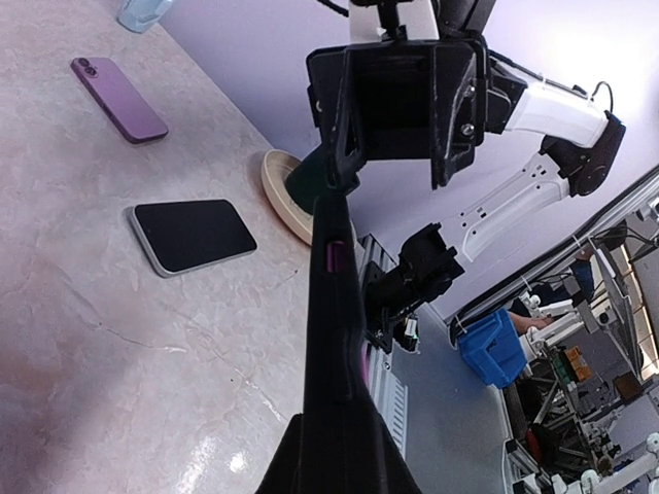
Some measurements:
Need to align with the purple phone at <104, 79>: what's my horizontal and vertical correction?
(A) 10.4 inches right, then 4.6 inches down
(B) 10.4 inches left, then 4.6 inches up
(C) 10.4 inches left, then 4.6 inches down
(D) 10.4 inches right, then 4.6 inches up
B

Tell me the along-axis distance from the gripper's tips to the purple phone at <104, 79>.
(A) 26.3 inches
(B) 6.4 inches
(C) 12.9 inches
C

